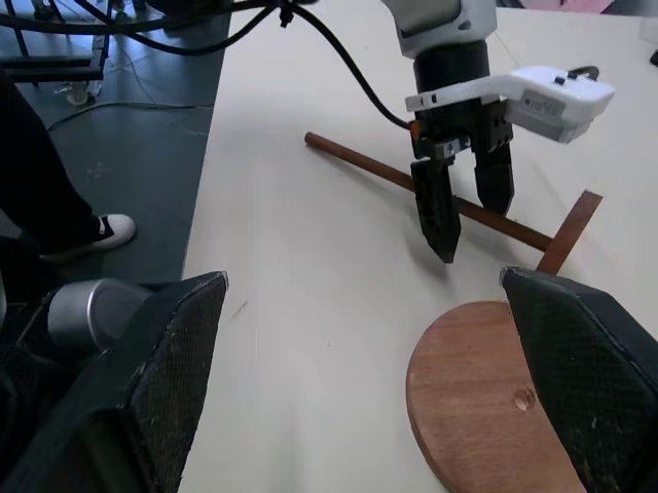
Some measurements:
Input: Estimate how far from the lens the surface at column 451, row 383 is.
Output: 23.8 cm
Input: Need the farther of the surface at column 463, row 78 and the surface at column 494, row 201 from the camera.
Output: the surface at column 494, row 201
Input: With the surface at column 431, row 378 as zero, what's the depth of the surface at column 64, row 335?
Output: 13.1 cm
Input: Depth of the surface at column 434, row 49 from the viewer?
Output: 25.2 cm
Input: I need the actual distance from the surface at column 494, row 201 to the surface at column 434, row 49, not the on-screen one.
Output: 12.0 cm
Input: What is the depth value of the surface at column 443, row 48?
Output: 24.9 cm
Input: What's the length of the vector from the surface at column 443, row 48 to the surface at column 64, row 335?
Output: 39.3 cm
